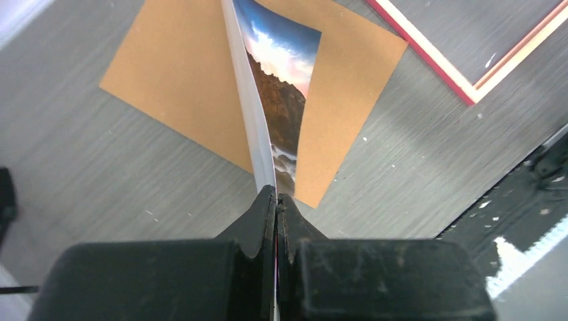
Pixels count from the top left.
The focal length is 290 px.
So how far away from us is the surface at (391, 126) in this picture (inches)? Number only.
=> 18.2
please estimate depth for the surface at (149, 149)
[inches] Number only.
=> 18.5
For this image, determine the depth of the surface at (508, 202). [inches] Number only.
=> 17.9
Please report the distance between the lens and the surface at (234, 189). [inches] Number only.
=> 18.4
So how far is the surface at (467, 40) from the surface at (149, 149) (inches)? Number only.
=> 21.3
what depth is the surface at (65, 62) at
[inches] Number only.
=> 18.6
